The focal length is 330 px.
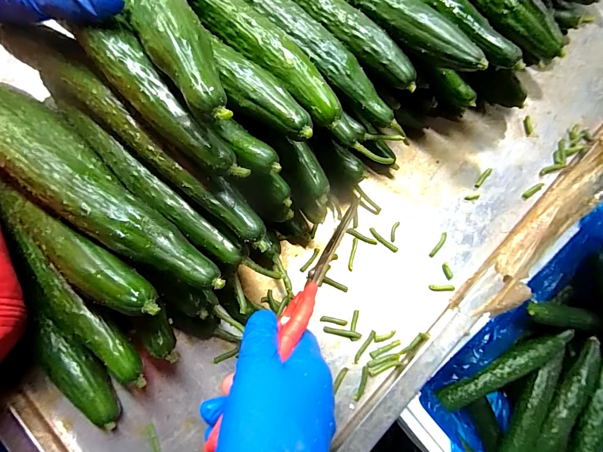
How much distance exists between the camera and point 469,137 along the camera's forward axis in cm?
36.8

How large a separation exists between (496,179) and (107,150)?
370 millimetres

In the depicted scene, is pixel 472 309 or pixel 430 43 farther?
pixel 472 309

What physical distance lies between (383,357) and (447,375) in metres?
0.28

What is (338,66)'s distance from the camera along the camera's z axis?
0.28m

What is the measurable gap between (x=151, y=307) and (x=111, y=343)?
0.07 metres

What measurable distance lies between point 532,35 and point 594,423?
535mm

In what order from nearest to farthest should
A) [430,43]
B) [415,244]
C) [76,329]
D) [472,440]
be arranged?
[76,329], [430,43], [415,244], [472,440]

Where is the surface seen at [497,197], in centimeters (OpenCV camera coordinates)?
(20.7, -3.1, 35.0)

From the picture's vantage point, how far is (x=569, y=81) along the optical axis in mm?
387

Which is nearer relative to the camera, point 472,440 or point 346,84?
point 346,84

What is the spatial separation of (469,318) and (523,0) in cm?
27.3

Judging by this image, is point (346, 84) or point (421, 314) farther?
point (421, 314)

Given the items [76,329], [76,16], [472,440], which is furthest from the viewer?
[472,440]

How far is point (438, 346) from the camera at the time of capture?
28.8cm

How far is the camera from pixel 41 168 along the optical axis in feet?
0.70

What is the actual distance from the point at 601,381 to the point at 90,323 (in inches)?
26.33

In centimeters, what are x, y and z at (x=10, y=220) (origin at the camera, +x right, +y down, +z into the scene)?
(-24.2, -0.5, 27.5)

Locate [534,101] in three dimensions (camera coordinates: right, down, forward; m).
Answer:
(0.266, -0.142, 0.377)

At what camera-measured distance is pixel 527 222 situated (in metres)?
0.32

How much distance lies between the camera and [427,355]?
0.945 ft

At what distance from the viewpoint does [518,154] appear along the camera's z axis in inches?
14.28

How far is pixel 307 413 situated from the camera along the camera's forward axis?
163 mm
